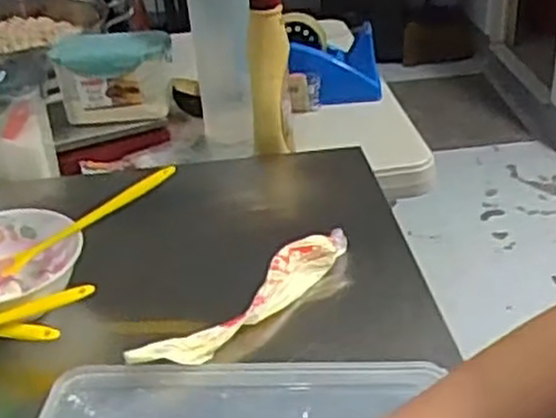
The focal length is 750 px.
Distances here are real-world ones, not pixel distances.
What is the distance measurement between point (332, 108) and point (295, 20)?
5.30 inches

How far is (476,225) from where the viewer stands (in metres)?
2.062

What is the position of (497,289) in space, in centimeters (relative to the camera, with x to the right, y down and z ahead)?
(53.3, 19.6, 179.7)

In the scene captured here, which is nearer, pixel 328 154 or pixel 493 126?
pixel 328 154

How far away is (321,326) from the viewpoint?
63.5 cm

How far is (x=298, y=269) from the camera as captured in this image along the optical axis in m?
0.662

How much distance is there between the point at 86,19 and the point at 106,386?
37.13 inches

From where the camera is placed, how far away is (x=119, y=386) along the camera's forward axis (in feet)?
1.921

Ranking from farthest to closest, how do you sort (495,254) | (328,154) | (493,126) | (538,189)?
(493,126) → (538,189) → (495,254) → (328,154)

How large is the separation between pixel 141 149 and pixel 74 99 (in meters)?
0.102

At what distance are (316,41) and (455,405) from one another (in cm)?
86.3

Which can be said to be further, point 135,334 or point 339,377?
point 135,334

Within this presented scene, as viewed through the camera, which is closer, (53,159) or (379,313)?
(379,313)

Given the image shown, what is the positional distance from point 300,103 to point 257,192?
0.570 feet

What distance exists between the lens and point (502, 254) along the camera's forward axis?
1943mm

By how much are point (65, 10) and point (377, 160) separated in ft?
2.378

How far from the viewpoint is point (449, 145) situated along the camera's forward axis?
241.8 centimetres

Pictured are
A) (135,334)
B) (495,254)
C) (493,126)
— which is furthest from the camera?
(493,126)

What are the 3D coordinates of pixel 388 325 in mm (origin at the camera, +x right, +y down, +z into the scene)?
(95, 101, 648)

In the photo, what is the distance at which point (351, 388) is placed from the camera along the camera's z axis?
0.556 meters

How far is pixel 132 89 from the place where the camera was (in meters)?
0.963

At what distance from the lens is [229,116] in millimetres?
1041

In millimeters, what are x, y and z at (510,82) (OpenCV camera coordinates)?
(866, -472, 2764)
